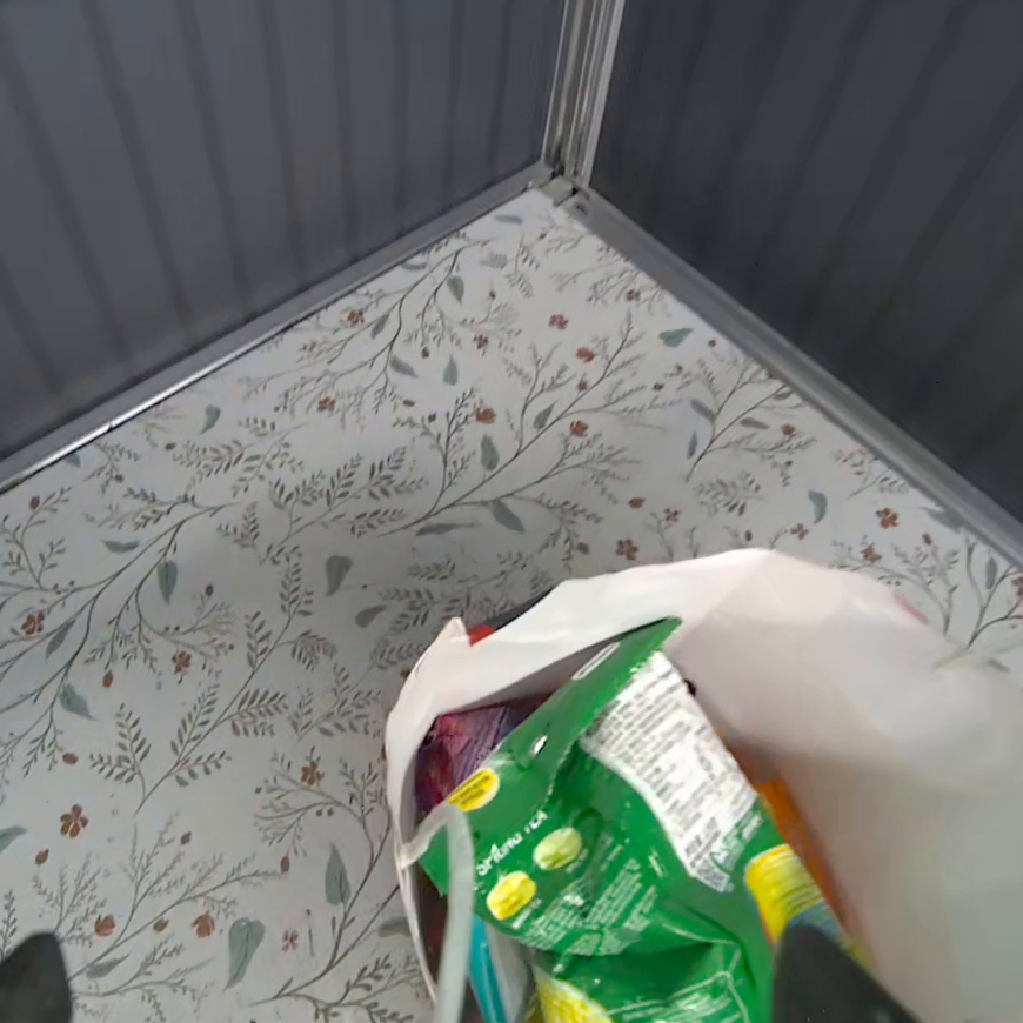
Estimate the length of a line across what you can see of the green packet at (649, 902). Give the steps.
True span: about 9.7 cm
Edge pixels: (535, 963), (778, 834)
Apparent span = sqrt((778 - 535)^2 + (963 - 834)^2) = 275 px
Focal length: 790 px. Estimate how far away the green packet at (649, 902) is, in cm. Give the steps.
Distance = focal length * true span / apparent span = 790 * 9.7 / 275 = 27.9 cm
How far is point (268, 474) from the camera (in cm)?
59.7
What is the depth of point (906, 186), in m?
0.570
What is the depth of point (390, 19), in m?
0.593
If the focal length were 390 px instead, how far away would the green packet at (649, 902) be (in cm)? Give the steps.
Distance = focal length * true span / apparent span = 390 * 9.7 / 275 = 13.8 cm
